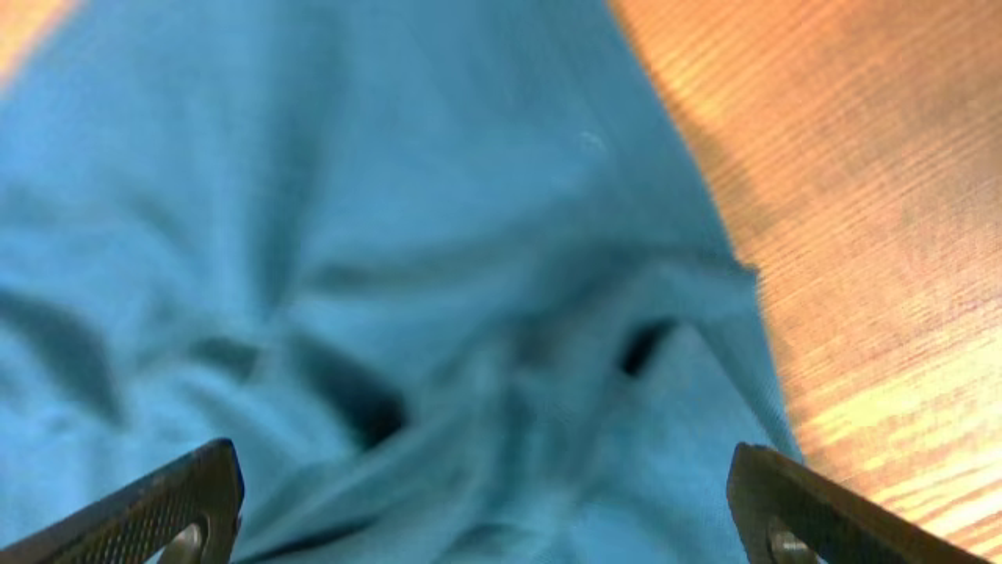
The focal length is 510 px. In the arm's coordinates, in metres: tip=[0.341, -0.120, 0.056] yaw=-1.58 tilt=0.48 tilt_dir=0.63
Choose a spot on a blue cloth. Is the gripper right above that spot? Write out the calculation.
Blue cloth: at (367, 260)
Going straight down, the gripper lands at: (565, 378)
Error right in the image ≈ -0.074 m
Error up in the image ≈ 0.037 m
Image right, in the arm's axes = (cos(yaw), sin(yaw)) = (cos(-1.58), sin(-1.58)) = (-0.009, -1.000)
Image up, in the arm's axes = (-sin(yaw), cos(yaw)) = (1.000, -0.009)
Move = error right · image right + error up · image up = -0.074 · (-0.009, -1.000) + 0.037 · (1.000, -0.009) = (0.038, 0.074) m
New position = tip + move = (0.341, -0.120) + (0.038, 0.074) = (0.379, -0.046) m
Distance to move = √(0.038² + 0.074²) = 0.083 m
Lined up (within 0.02 m)? 0.083 ≥ 0.02, so no
